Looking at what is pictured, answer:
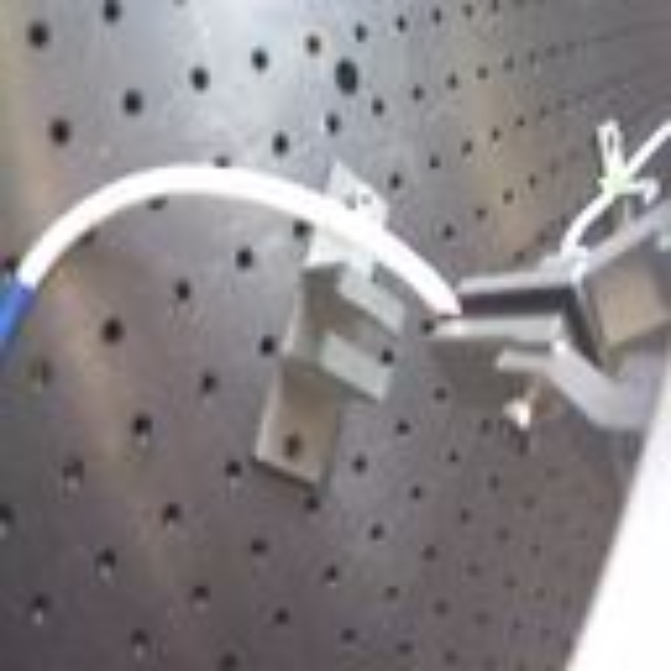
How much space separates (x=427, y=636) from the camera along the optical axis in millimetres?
247

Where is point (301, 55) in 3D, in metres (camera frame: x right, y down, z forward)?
(-0.015, -0.082, 0.200)

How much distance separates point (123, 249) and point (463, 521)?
0.186 metres

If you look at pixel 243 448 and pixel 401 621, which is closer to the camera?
pixel 243 448

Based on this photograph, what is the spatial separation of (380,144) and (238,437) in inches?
4.19

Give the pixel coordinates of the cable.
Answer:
(196,180)

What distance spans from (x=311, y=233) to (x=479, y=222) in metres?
0.097

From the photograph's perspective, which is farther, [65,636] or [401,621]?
[401,621]

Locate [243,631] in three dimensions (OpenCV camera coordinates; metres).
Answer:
(-0.036, 0.081, 0.190)

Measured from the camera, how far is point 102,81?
157 millimetres

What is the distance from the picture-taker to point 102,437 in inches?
6.31

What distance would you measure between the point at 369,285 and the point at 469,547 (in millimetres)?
131

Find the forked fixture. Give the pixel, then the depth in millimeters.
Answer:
(327,364), 174 millimeters

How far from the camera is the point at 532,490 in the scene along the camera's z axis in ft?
0.960

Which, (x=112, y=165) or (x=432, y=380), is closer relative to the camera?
(x=112, y=165)

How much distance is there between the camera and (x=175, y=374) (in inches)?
6.87

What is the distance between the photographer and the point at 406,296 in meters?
0.233

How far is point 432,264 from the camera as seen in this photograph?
0.791 ft

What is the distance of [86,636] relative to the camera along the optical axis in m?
0.157
